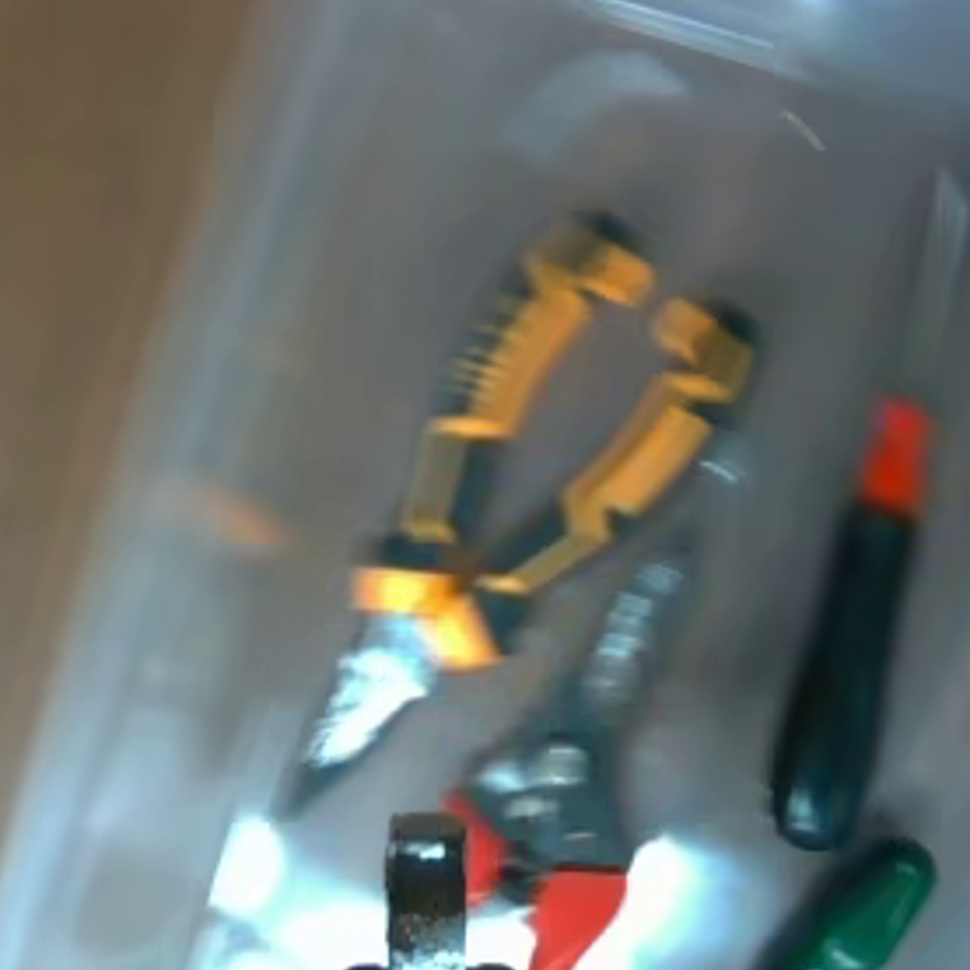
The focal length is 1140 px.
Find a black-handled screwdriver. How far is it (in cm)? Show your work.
Pixel: (831, 730)
Opposite edges: (803, 847), (965, 198)
Size in the image = √((965 − 803)² + (847 − 198)²) = 669 px
Physical size ≈ 15.0 cm
Distance = focal length × physical size / size in the image = 1140 × 15.0 / 669 = 25.6 cm
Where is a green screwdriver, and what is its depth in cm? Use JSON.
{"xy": [831, 950], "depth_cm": 26.9}
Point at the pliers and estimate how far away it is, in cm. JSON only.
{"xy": [534, 803], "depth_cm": 28.8}
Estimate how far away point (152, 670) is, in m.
0.31
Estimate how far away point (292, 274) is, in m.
0.29
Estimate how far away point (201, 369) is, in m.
0.29
